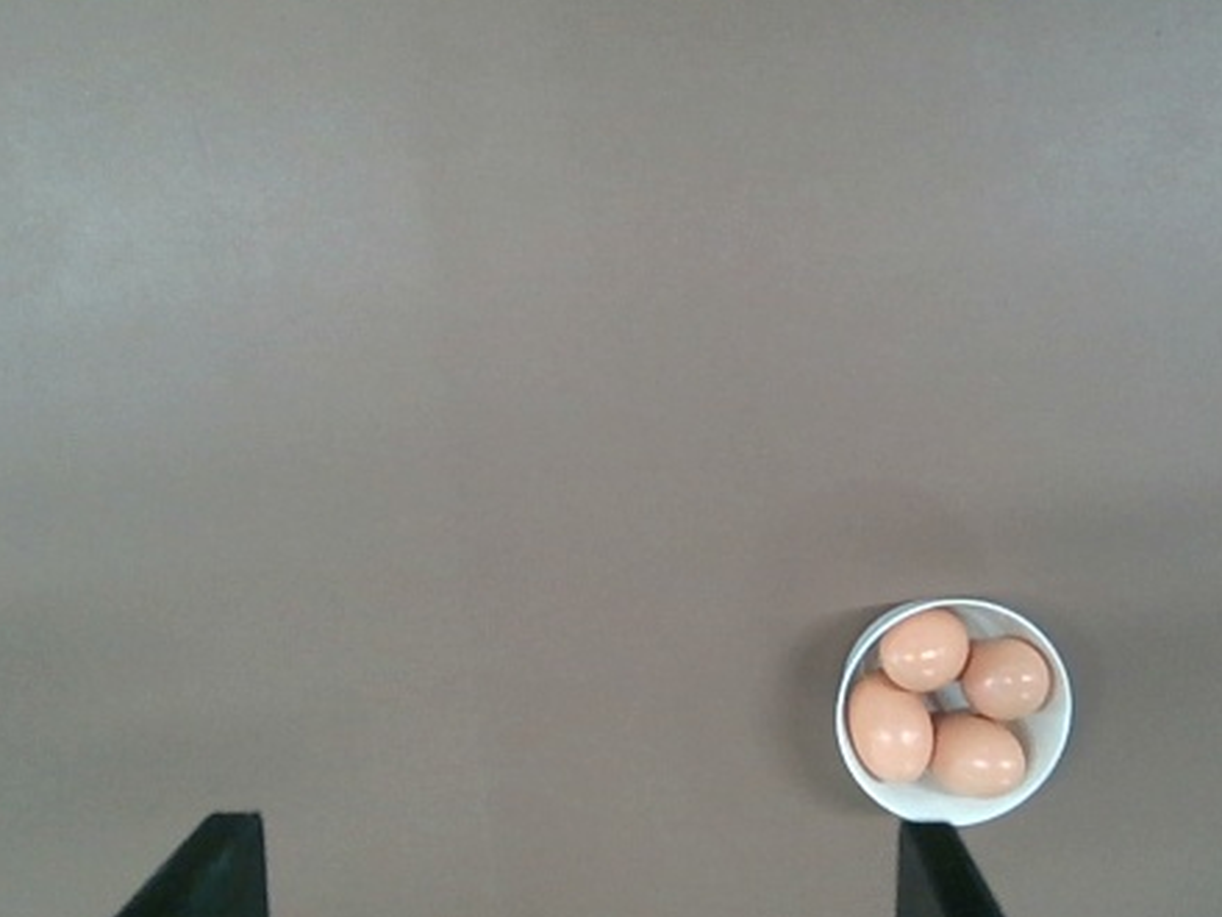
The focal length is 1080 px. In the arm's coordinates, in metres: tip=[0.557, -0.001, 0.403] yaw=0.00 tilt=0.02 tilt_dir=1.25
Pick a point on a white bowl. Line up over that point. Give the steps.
White bowl: at (917, 801)
Spot straight below the gripper: (630, 491)
Error right in the image: about 0.144 m
Error up in the image: about -0.158 m
Image right, in the arm's axes = (cos(yaw), sin(yaw)) = (cos(0.00), sin(0.00)) = (1.000, 0.000)
Image up, in the arm's axes = (-sin(yaw), cos(yaw)) = (0.000, 1.000)
Move = error right * image right + error up * image up = 0.144 * (1.000, 0.000) + (-0.158) * (0.000, 1.000) = (0.144, -0.158) m
Goal = tip + move = (0.557, -0.001) + (0.144, -0.158) = (0.701, -0.159) m
Length of the move = sqrt(0.144^2 + (-0.158)^2) = 0.214 m
Already lined up (within 0.02 m)? 0.214 >= 0.02, so no
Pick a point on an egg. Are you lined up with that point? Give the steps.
Egg: at (887, 718)
Spot straight below the gripper: (630, 491)
Error right in the image: about 0.126 m
Error up in the image: about -0.111 m
Image right, in the arm's axes = (cos(yaw), sin(yaw)) = (cos(0.00), sin(0.00)) = (1.000, 0.000)
Image up, in the arm's axes = (-sin(yaw), cos(yaw)) = (0.000, 1.000)
Move = error right * image right + error up * image up = 0.126 * (1.000, 0.000) + (-0.111) * (0.000, 1.000) = (0.126, -0.111) m
Goal = tip + move = (0.557, -0.001) + (0.126, -0.111) = (0.683, -0.112) m
Length of the move = sqrt(0.126^2 + (-0.111)^2) = 0.168 m
Lined up (within 0.02 m)? 0.168 >= 0.02, so no
